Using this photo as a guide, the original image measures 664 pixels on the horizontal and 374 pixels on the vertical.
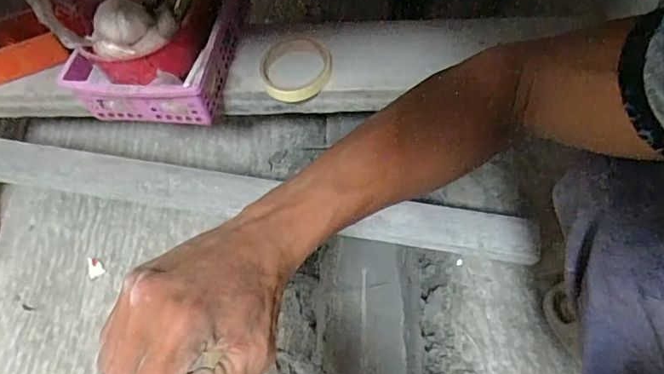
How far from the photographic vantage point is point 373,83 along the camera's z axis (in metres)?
0.577

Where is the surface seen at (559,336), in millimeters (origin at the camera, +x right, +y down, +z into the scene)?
(281, 184, 595)

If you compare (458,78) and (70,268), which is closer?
(458,78)

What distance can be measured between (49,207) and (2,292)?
5.24 inches

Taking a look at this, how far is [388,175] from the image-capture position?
1.034 feet

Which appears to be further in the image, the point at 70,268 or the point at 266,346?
the point at 70,268

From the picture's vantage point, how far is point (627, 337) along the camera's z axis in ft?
1.083

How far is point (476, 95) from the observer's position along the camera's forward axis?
0.324 metres

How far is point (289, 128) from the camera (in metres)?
0.790

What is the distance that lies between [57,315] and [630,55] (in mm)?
714

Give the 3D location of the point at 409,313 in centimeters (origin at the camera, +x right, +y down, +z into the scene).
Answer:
(9.2, 14.9, 57.4)

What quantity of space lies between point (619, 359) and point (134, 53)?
51.1cm

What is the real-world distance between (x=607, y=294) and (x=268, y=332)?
9.23 inches

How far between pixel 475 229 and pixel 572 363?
19.5 cm

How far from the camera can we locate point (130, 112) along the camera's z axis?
56.1 cm

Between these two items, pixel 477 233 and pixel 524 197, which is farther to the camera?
pixel 524 197

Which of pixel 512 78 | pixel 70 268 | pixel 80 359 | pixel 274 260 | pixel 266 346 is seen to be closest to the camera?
pixel 266 346

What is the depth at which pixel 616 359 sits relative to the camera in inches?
13.63

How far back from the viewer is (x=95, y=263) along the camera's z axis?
0.696m

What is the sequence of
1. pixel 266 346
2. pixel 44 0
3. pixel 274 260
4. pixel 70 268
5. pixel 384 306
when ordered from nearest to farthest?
1. pixel 266 346
2. pixel 274 260
3. pixel 44 0
4. pixel 384 306
5. pixel 70 268

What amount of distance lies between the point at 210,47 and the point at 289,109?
0.122 meters

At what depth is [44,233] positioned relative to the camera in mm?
730

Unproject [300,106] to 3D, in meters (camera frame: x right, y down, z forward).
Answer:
(-0.038, -0.100, 0.598)
